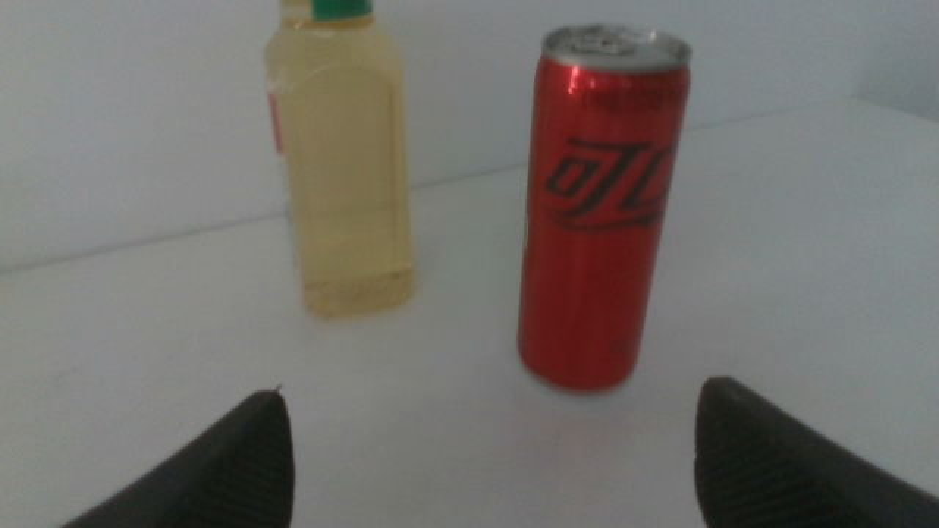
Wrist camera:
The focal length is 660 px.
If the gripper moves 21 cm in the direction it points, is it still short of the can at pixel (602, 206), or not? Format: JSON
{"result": false}
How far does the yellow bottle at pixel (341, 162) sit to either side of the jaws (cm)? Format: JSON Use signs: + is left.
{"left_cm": 6.2}
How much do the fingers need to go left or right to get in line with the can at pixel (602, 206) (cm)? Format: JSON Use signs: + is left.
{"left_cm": -4.6}
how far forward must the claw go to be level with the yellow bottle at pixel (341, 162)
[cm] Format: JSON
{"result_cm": 19.9}
